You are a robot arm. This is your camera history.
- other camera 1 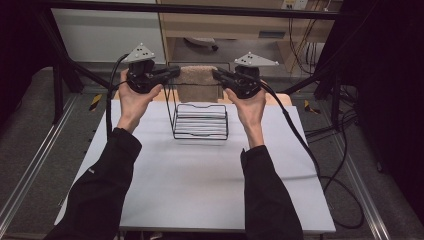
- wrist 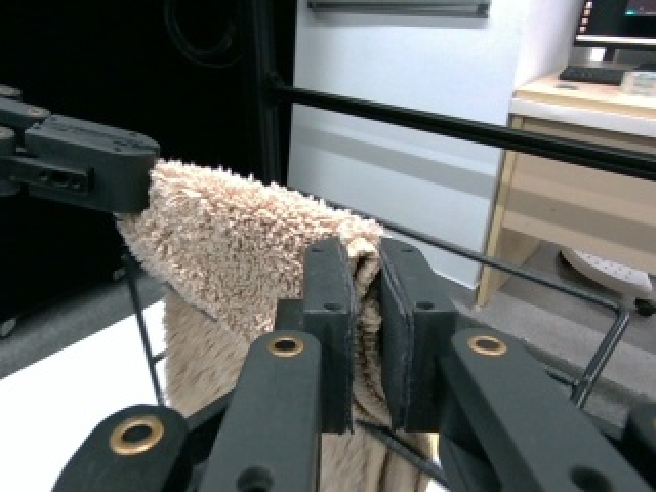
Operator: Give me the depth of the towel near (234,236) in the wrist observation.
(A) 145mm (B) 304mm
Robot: (A) 145mm
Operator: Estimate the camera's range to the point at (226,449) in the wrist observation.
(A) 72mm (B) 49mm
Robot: (B) 49mm
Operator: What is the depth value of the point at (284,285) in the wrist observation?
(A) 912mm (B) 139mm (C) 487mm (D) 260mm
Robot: (B) 139mm
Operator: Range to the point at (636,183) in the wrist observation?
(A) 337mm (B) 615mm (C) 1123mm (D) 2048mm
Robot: (C) 1123mm
